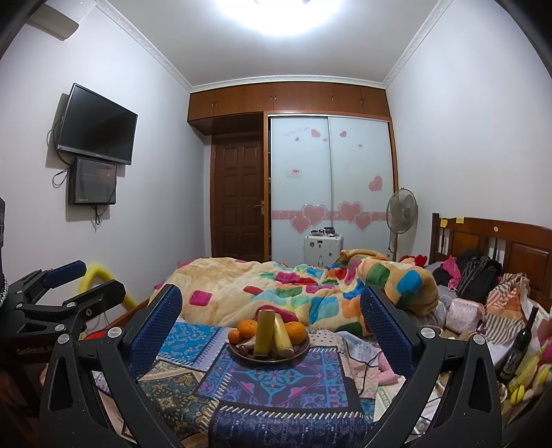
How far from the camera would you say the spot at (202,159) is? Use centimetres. Estimated at 297.4 centimetres.
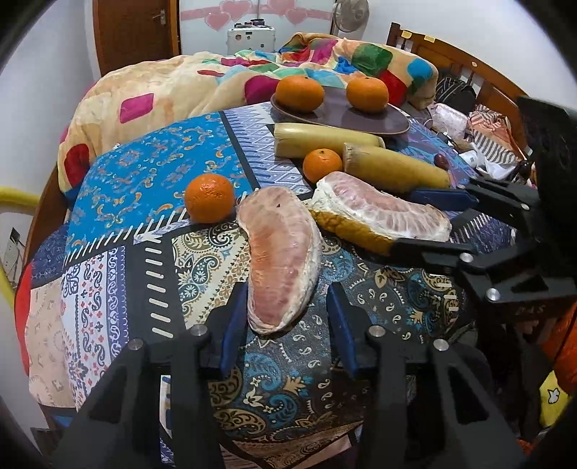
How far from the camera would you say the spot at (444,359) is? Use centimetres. Estimated at 5.4 centimetres.
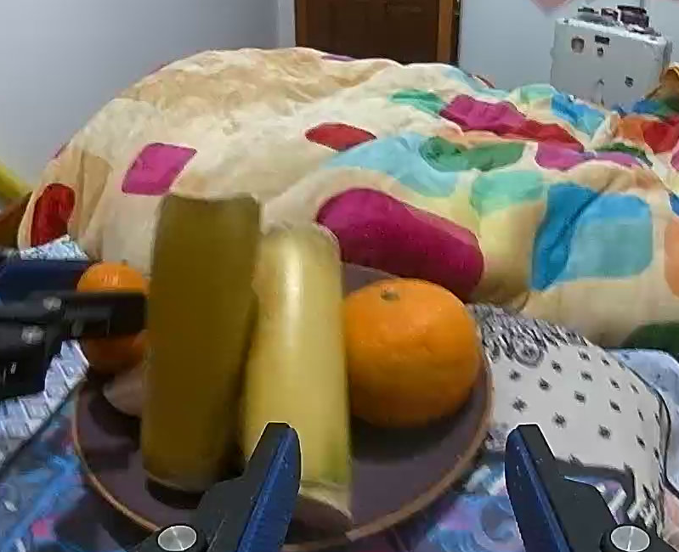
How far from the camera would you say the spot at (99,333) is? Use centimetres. Estimated at 17.6 centimetres.
